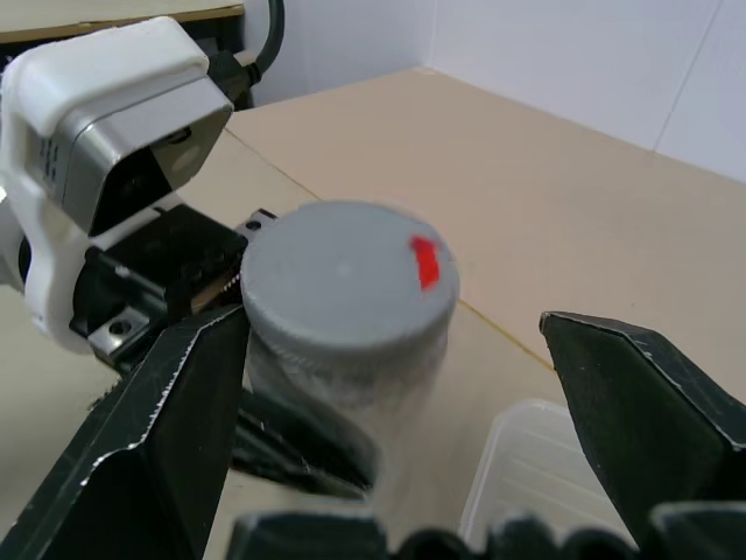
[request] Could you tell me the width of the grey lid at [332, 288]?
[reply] 4.5cm
